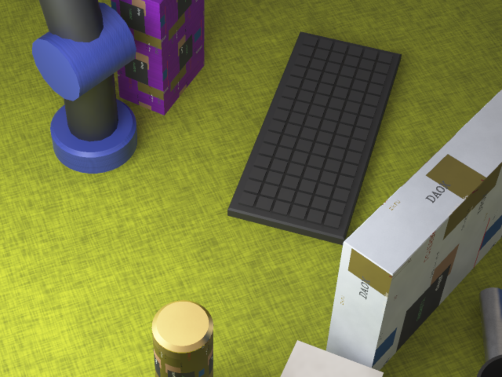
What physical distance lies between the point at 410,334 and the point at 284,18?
1.607 feet

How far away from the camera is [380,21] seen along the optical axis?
54.26 inches

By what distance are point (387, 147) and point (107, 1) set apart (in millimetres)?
422

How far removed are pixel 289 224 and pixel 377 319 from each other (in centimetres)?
21.6

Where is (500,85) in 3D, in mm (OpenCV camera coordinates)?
(305, -126, 1310)

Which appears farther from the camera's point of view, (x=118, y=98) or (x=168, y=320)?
(x=118, y=98)

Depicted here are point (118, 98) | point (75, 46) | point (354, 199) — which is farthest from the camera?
point (118, 98)

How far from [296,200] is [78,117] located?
0.828 ft

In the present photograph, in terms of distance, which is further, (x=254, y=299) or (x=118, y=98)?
(x=118, y=98)

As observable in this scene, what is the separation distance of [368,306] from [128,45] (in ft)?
1.236

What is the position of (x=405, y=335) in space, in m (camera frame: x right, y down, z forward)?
(0.152, 0.145, 1.054)

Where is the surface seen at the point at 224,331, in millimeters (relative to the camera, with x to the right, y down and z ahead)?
(-26, 143, 1073)

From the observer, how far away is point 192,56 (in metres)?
1.270

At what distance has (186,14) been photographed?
3.952 feet

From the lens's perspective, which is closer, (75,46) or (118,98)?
(75,46)

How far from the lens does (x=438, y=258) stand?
992 mm

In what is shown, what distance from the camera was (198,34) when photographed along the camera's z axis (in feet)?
4.138

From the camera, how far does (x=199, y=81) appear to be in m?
1.299

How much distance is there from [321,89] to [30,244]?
38.9 centimetres

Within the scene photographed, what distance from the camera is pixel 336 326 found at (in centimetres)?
101.6

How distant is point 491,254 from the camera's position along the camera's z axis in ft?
3.756

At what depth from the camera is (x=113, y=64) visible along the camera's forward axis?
3.626 feet

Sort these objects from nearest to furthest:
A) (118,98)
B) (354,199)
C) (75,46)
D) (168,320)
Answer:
(168,320)
(75,46)
(354,199)
(118,98)
